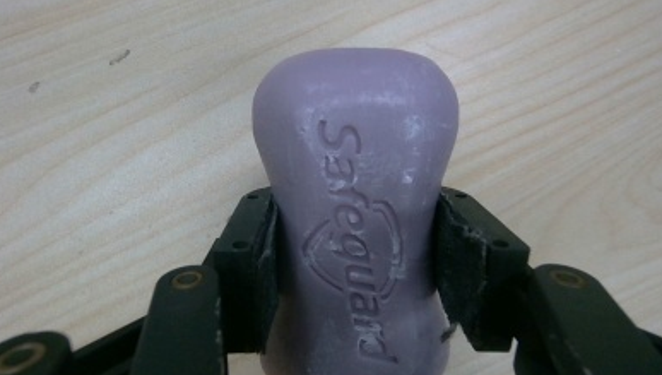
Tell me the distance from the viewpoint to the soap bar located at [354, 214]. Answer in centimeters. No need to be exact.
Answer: 8
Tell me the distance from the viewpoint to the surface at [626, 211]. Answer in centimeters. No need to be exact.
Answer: 17
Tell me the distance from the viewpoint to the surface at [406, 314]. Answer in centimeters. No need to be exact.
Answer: 8
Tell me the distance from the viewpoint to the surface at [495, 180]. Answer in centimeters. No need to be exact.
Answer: 16
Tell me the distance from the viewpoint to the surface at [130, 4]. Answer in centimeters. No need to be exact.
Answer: 15
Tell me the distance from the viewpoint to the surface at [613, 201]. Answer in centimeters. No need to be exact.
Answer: 17
